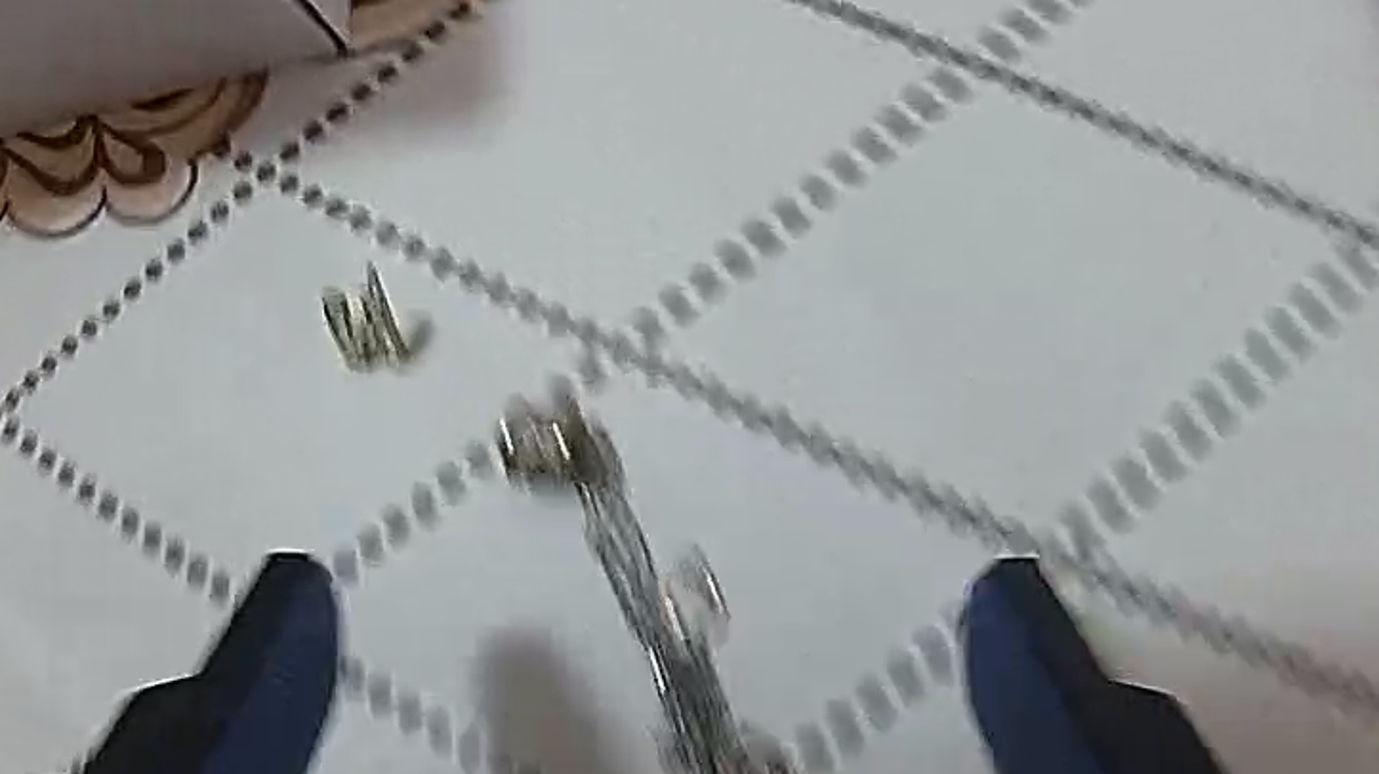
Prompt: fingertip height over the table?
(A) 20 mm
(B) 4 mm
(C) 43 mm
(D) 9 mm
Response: A

